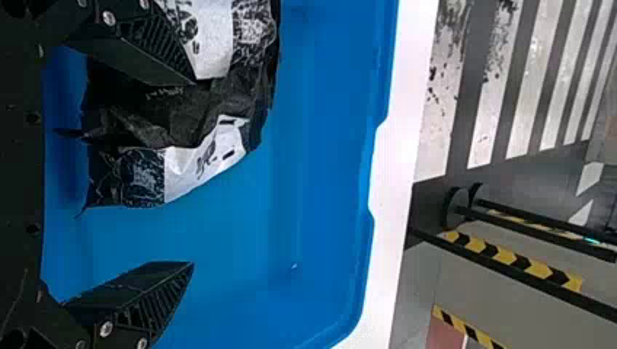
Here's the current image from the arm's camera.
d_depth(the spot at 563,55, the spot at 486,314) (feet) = 3.3
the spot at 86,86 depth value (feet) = 0.6
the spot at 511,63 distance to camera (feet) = 7.8
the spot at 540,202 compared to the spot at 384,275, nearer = spot at 384,275
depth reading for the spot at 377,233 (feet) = 1.4
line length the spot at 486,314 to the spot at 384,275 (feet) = 7.2
